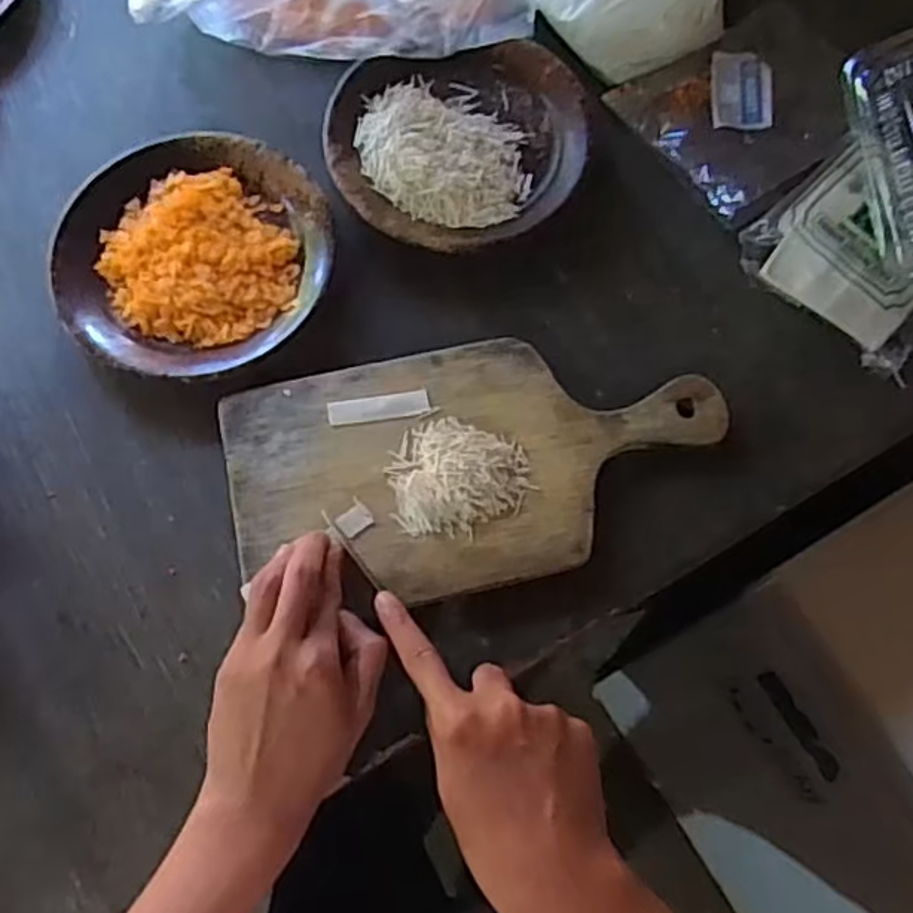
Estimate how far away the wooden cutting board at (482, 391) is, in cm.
54.3
